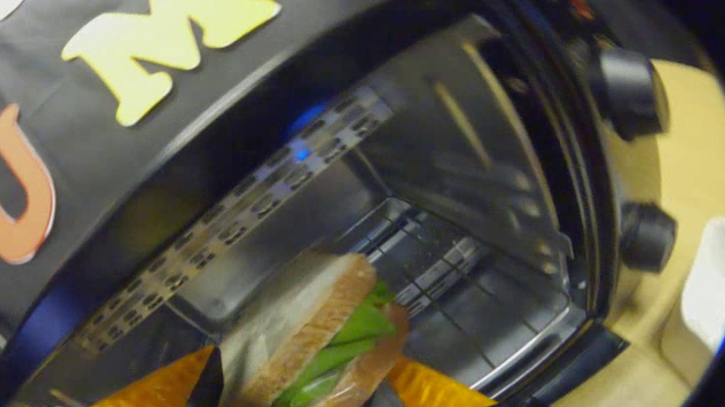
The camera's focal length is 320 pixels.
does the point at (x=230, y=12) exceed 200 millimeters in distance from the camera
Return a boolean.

true

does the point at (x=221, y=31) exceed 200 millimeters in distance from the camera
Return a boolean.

true

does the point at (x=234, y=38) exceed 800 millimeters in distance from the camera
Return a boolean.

false

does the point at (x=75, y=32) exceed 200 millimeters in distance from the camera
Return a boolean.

true

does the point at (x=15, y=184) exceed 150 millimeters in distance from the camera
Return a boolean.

true

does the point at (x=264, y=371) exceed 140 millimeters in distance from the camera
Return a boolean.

false

